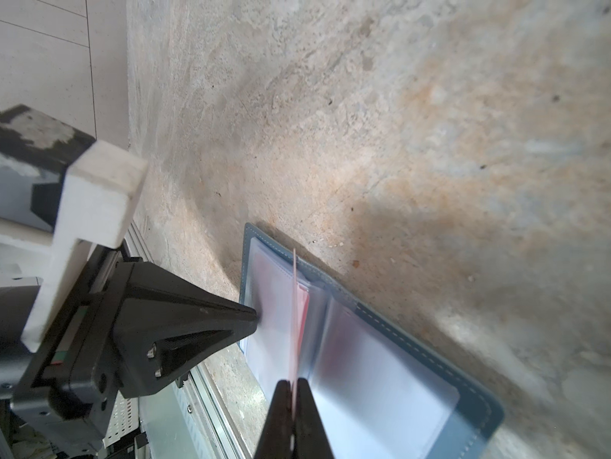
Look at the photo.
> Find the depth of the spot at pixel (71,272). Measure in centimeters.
10.8 centimeters.
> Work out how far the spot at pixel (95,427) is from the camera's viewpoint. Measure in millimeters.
109 millimeters.
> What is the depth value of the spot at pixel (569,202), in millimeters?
76 millimeters.
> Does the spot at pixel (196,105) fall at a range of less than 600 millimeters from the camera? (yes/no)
Yes.
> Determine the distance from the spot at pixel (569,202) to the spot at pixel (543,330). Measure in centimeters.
3.5 centimeters.
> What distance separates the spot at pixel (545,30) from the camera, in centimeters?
7.9 centimeters.
